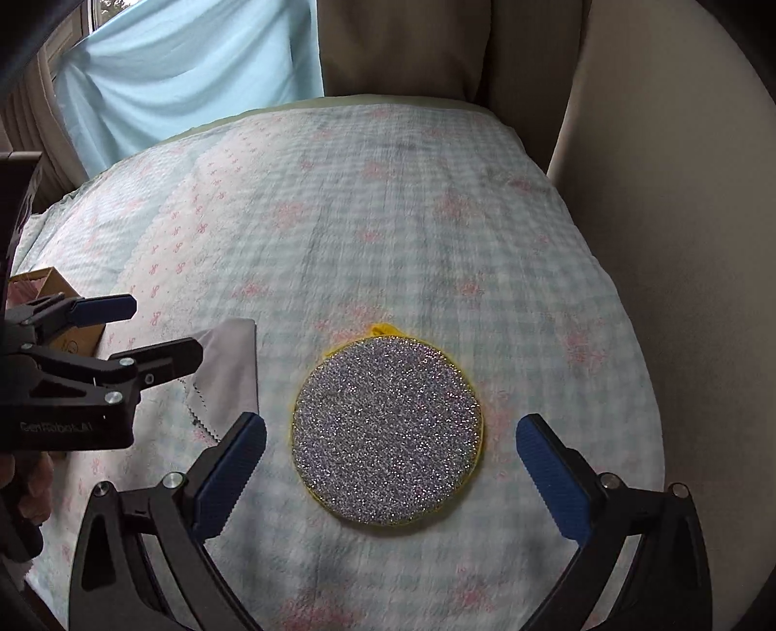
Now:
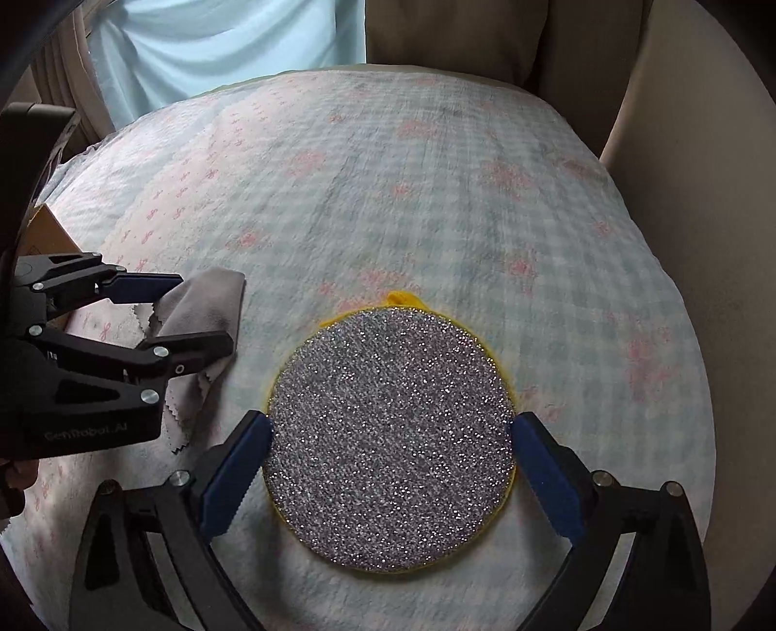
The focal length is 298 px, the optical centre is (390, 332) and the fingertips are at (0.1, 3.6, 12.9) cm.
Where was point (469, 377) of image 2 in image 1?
[437, 380]
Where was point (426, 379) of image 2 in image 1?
[406, 385]
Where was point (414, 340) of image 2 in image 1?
[395, 358]
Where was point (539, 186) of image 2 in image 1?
[485, 212]
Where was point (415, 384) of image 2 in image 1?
[399, 389]
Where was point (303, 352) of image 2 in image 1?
[317, 375]
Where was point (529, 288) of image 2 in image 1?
[477, 304]
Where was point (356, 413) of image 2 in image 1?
[361, 414]
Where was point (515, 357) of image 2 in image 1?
[470, 359]
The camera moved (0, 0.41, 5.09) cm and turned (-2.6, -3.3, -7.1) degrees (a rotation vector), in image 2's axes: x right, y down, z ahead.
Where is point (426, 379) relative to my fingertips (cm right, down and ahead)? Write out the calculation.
Same point in image 1: (406, 385)
Lens distortion: small
With the camera's turn undone = (406, 385) rotated by (2.6, 3.3, 7.1) degrees = (417, 374)
Disparity in x = 417 - 426 = -9 px, too small to triangulate
Depth ≈ 11.0 cm
Right of the camera = (x - centre x) × depth / focal length = (426 - 390) × 11.0 / 298 = 1.3 cm
Down from the camera = (y - centre y) × depth / focal length = (379 - 332) × 11.0 / 298 = 1.7 cm
From the fingertips = (right, down, depth) - fingertips = (1.3, 1.7, 11.0) - (0.1, 3.6, 12.9) = (1.2, -1.9, -1.9) cm
Between the fingers? no
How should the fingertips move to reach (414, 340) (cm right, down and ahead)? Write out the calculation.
Same point in image 1: (395, 358)
Lens distortion: small
With the camera's turn undone = (395, 358) rotated by (2.6, 3.3, 7.1) degrees = (410, 346)
Disparity in y = 346 - 340 = 6 px, too small to triangulate
Depth ≈ 11.8 cm
Right of the camera = (x - centre x) × depth / focal length = (414 - 390) × 11.8 / 298 = 1.0 cm
Down from the camera = (y - centre y) × depth / focal length = (340 - 332) × 11.8 / 298 = 0.3 cm
From the fingertips = (right, down, depth) - fingertips = (1.0, 0.3, 11.8) - (0.1, 3.6, 12.9) = (0.9, -3.3, -1.1) cm
Between the fingers? no
